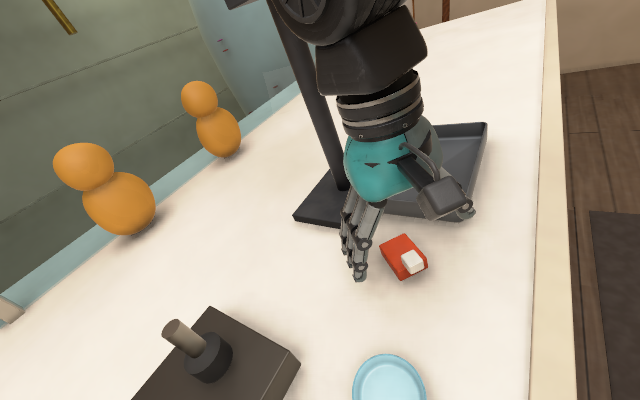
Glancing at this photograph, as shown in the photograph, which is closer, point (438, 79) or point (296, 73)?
point (296, 73)

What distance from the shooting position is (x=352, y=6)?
129 mm

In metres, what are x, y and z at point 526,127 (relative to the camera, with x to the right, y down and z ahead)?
(0.323, -0.113, 0.420)

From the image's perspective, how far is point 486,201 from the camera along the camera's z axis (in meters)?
0.334

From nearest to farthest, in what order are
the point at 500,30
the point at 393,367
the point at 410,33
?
the point at 410,33
the point at 393,367
the point at 500,30

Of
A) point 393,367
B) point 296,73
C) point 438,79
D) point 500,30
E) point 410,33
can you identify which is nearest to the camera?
point 410,33

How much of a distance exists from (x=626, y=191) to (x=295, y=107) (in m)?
1.664

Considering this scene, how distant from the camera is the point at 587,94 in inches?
79.93

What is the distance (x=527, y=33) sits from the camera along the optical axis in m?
0.731

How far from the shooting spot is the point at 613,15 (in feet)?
6.650

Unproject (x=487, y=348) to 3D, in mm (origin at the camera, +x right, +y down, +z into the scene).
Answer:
(136, 120, 218)

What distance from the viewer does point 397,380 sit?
21.6 cm

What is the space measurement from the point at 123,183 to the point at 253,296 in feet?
1.327

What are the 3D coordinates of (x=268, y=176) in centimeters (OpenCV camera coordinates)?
(-11.4, -5.2, 59.5)

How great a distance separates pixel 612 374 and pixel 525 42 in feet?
3.454

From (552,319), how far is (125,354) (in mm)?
463

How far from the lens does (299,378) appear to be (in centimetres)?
24.9

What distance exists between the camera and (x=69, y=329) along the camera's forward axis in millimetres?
419

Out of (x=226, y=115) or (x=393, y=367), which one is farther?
(x=226, y=115)

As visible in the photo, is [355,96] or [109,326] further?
[109,326]

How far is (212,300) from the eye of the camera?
36.3 cm

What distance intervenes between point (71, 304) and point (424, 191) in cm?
61.9

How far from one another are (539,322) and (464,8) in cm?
308.2
